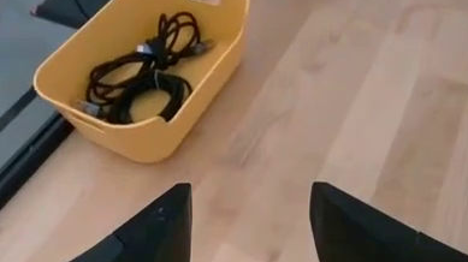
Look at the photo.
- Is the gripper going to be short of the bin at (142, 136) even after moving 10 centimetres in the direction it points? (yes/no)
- yes
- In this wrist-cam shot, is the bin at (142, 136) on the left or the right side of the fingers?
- left
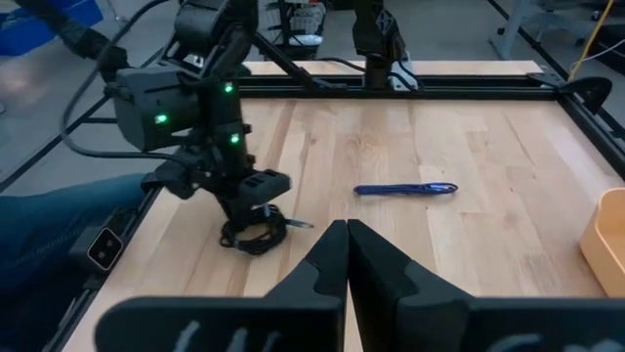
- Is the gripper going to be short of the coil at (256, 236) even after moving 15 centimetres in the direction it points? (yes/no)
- yes
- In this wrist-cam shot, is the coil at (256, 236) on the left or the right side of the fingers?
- left
